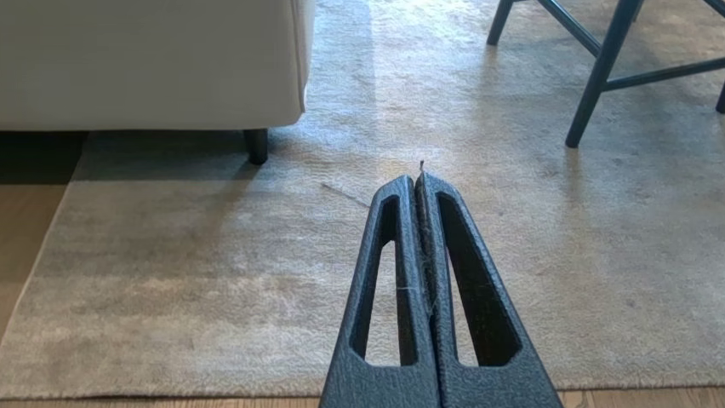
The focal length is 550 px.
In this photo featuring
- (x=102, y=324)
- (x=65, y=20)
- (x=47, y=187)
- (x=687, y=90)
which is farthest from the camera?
(x=687, y=90)

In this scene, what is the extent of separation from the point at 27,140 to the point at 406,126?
0.744 meters

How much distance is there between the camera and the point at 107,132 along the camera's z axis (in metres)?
1.086

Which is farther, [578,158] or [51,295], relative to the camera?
[578,158]

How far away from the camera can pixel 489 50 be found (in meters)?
1.294

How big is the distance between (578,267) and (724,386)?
0.262 meters

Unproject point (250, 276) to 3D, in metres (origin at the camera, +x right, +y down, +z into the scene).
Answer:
(-0.179, 0.117, 0.878)

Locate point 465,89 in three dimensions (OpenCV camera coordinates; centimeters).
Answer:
(22.5, -24.6, 119.8)

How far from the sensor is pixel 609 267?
90.0 centimetres

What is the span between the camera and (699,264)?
35.72 inches

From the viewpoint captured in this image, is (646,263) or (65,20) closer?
(65,20)

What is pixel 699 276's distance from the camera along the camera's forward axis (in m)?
0.892

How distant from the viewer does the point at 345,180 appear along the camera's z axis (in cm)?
101.8

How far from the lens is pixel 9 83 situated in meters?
0.819

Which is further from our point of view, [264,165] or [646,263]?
[264,165]

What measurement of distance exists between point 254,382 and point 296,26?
1.657 ft

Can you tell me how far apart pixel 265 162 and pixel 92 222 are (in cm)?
31.6

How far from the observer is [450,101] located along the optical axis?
3.830 ft

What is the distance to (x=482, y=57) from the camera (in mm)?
1274

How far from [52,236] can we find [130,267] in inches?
6.34

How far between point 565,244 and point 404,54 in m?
0.592

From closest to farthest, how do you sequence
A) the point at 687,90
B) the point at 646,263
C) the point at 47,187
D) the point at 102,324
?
the point at 102,324 < the point at 646,263 < the point at 47,187 < the point at 687,90

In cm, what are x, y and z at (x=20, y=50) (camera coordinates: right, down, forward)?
(-47.8, -21.3, 77.7)
